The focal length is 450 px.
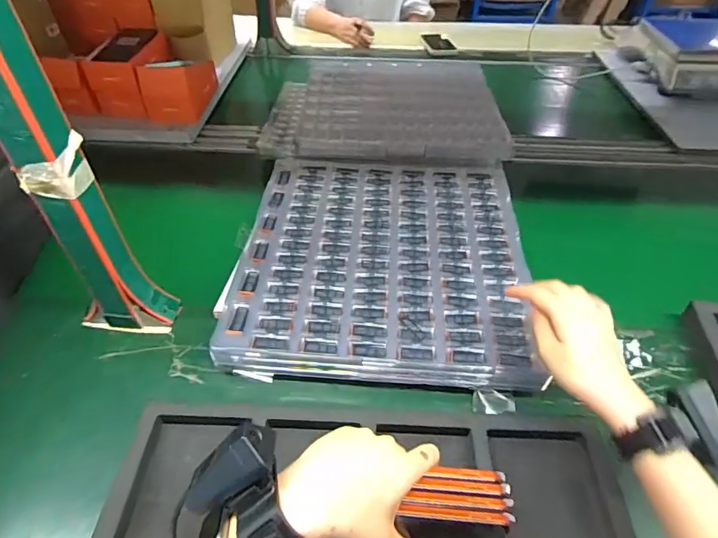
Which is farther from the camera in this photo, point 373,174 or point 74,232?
point 373,174

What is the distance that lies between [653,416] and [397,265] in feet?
1.10

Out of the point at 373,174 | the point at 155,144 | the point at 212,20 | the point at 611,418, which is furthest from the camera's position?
the point at 212,20

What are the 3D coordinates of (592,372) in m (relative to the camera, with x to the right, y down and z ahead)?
(0.211, 0.094, 0.411)

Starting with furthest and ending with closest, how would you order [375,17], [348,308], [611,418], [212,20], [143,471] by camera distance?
[375,17] > [212,20] > [348,308] > [143,471] > [611,418]

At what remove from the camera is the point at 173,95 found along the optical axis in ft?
3.02

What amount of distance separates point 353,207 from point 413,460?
42.4cm

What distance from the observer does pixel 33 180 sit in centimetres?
43.8

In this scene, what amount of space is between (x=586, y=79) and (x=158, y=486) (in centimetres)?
138.3

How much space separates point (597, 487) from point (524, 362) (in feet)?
0.46

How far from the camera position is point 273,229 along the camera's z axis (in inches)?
26.31

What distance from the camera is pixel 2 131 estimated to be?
0.40m

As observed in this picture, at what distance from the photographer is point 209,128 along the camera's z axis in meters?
0.98

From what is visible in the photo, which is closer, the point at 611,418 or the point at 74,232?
the point at 611,418

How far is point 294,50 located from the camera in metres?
1.30

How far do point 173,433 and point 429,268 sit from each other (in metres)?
0.37

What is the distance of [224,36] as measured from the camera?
1202 mm

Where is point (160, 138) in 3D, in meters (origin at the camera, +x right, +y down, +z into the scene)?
(-0.397, -0.261, 0.908)

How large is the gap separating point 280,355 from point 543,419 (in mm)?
302

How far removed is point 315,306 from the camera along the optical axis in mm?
566

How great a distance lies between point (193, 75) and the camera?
0.92 m

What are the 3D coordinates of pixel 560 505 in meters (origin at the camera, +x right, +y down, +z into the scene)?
(0.202, 0.238, 0.458)

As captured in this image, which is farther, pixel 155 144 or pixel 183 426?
pixel 155 144
